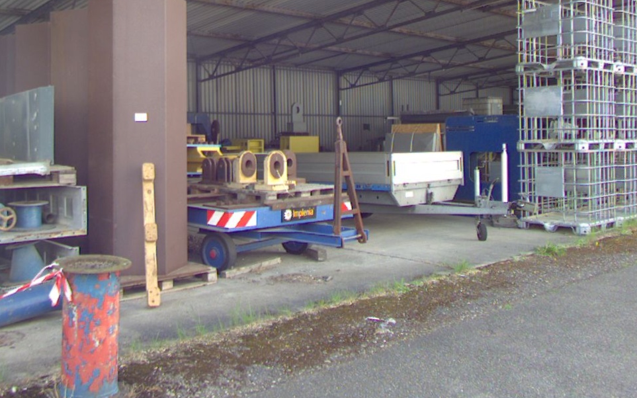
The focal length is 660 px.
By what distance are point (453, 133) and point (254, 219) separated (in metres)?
6.50

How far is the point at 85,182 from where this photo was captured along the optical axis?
20.5ft

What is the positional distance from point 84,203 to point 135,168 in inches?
24.0

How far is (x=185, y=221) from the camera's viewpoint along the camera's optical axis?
675 centimetres

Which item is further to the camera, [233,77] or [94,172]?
[233,77]

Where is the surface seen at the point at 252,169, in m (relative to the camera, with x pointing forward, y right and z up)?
(7.42, -0.75, 0.31)

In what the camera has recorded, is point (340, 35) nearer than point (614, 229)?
No

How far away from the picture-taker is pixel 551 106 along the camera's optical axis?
10.2m

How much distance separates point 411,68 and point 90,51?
26108 millimetres

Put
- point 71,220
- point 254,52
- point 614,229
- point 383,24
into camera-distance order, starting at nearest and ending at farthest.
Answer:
1. point 71,220
2. point 614,229
3. point 383,24
4. point 254,52

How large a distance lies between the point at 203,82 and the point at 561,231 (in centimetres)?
1518

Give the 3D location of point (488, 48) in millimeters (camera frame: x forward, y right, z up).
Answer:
(27379, 6675, 5817)

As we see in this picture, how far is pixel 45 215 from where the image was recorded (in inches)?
217

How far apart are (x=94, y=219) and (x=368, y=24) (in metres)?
15.6

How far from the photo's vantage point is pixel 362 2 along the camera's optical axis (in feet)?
57.1

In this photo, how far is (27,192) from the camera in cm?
605

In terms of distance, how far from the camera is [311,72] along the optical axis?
88.1 feet

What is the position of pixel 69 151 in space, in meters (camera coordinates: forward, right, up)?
(6.45, -2.55, 0.45)

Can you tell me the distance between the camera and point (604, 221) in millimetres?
10379

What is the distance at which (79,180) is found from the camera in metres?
6.42

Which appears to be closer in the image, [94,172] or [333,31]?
[94,172]

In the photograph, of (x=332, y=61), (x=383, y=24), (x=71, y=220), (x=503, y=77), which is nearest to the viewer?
(x=71, y=220)

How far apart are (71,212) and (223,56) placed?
17.4m
